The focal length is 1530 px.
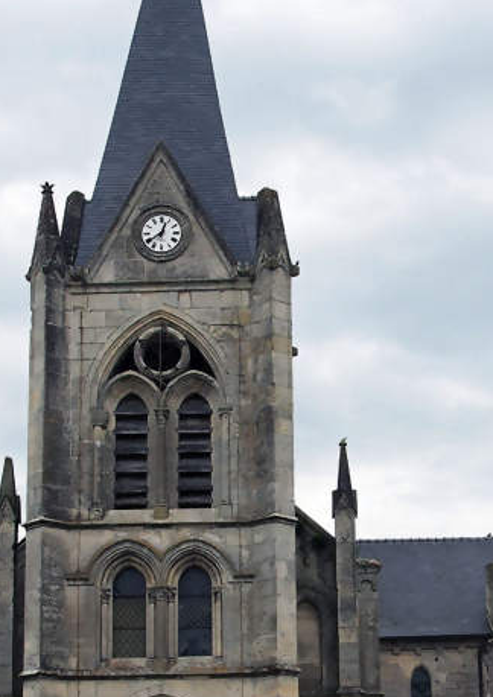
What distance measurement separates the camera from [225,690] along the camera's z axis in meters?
33.3

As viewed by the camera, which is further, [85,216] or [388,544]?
[388,544]

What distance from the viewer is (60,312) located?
36.0 meters

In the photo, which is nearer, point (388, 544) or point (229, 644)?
point (229, 644)

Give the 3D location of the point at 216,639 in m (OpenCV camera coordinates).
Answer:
(-0.66, 6.47, 33.78)

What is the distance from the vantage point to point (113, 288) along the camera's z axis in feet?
120

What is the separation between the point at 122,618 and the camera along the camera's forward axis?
3425 centimetres

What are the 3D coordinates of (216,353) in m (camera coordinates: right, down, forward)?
(-0.70, 0.13, 35.94)

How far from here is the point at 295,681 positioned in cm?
3307

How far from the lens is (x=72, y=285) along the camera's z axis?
3631 centimetres

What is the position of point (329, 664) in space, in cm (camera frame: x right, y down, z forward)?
(196, 744, 3591)

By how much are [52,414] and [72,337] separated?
2.05 metres

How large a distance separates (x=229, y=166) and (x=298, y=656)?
1222cm

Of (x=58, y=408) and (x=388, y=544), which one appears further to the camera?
(x=388, y=544)

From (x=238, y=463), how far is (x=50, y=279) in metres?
6.20

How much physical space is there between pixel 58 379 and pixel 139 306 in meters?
2.64

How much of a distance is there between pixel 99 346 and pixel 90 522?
4.26 m

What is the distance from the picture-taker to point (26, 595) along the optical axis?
33687 mm

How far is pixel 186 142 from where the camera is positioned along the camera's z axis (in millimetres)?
38702

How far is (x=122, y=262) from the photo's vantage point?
3672 centimetres

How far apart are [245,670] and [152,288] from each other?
30.6ft
